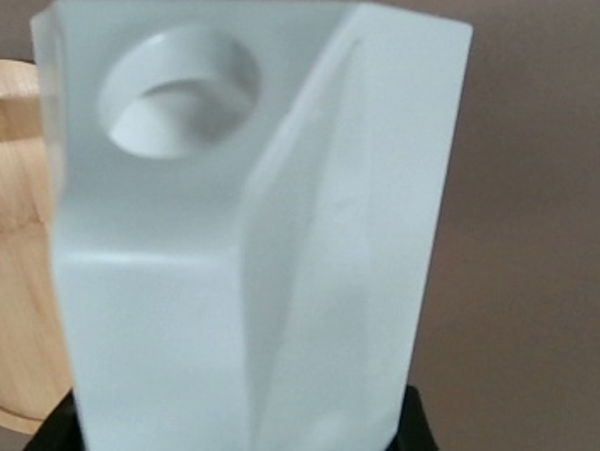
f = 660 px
1. What's the camera depth reading for the cup seen at 243,285 in cm? Format: JSON
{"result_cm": 10.3}
2. which of the spot at 269,68 and the spot at 514,300 does the camera see from farther away
Format: JSON
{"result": "spot at 514,300"}
3. How much more distant than the spot at 427,179 is the spot at 466,223 in cm? Format: JSON
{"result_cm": 25.7}
